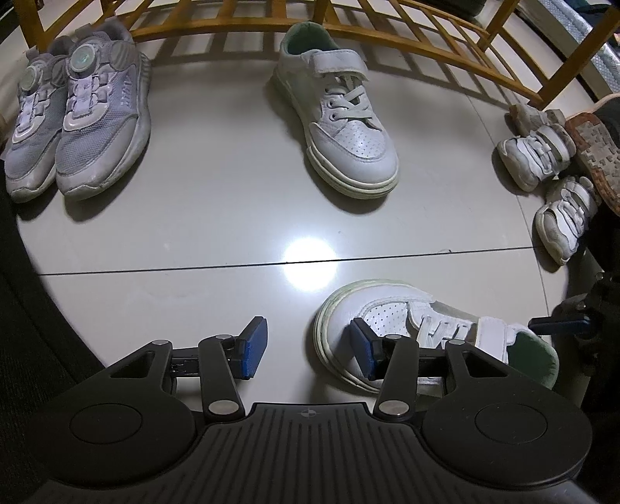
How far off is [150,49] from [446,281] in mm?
442

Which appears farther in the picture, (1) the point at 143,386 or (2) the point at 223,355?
(2) the point at 223,355

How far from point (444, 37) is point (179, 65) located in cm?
39.4

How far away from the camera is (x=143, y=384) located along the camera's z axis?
0.212ft

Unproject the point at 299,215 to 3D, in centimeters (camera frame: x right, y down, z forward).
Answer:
(-0.8, -3.1, 22.3)

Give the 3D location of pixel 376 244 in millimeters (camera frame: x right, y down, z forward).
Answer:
(53, -8, 226)

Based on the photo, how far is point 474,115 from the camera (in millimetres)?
321

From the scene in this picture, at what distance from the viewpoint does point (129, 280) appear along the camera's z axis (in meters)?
0.183

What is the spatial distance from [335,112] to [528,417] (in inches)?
8.70

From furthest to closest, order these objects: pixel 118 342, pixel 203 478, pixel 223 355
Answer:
pixel 118 342 → pixel 223 355 → pixel 203 478

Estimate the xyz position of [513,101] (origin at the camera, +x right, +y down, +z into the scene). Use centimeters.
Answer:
(37.5, -28.2, 37.5)

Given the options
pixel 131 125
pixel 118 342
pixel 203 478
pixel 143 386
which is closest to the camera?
pixel 203 478

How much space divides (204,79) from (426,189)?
26.0 centimetres

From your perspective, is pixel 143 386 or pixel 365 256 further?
pixel 365 256

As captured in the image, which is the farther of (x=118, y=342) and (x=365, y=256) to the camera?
(x=365, y=256)

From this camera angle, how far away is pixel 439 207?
0.825 feet

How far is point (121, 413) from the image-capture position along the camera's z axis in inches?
2.01

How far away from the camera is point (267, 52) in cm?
28.8

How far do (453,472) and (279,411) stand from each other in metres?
0.041

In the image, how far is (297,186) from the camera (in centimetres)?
23.1

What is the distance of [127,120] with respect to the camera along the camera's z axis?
186mm

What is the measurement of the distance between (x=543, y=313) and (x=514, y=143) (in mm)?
203

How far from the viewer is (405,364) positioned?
0.269ft
